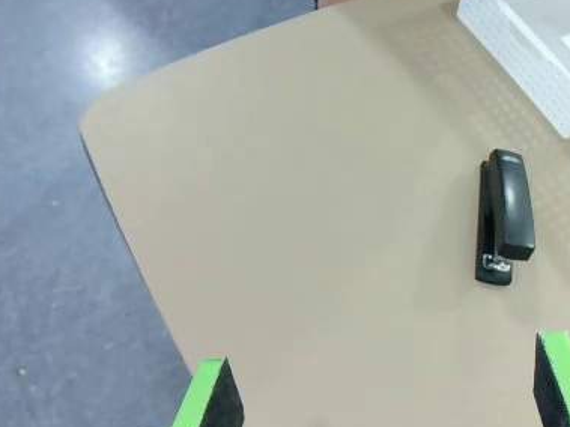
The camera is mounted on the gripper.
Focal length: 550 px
**Question:** Length of the stapler at (507,215)? In millimeters, please. Return JSON.
**Answer:** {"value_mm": 119}

**Question:** Depth of the stapler at (507,215) from the viewer? In millimeters, please. Return JSON.
**Answer:** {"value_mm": 427}

